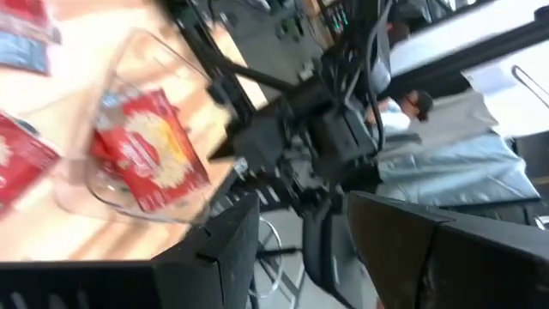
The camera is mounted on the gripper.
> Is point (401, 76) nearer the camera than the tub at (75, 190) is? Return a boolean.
false
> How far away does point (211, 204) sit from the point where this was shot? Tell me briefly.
About 57 cm from the camera.
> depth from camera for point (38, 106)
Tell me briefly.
I'd say 36 cm.
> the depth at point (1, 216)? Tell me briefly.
Estimated at 31 cm.
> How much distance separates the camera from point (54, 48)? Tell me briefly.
Somewhere near 39 cm.
